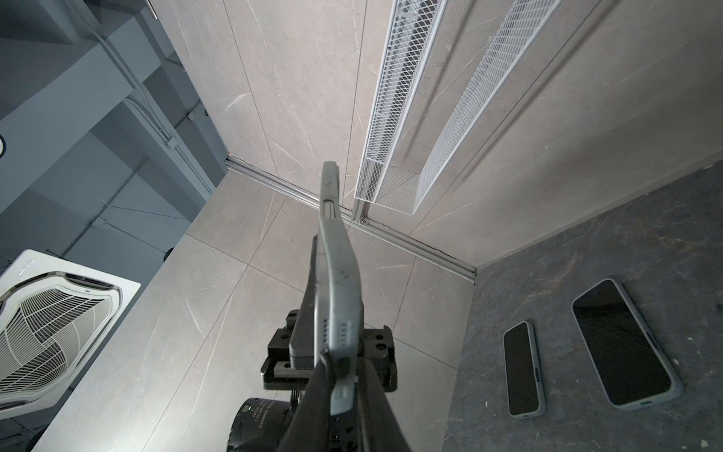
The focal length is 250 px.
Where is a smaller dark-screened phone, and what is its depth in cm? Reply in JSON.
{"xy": [523, 368], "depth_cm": 44.9}
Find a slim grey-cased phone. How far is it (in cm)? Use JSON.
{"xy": [336, 282], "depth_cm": 8.1}
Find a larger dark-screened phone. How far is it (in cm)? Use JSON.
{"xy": [622, 344], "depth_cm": 31.7}
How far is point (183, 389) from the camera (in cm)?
69.1
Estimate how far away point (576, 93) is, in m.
0.338
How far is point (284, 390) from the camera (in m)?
0.183
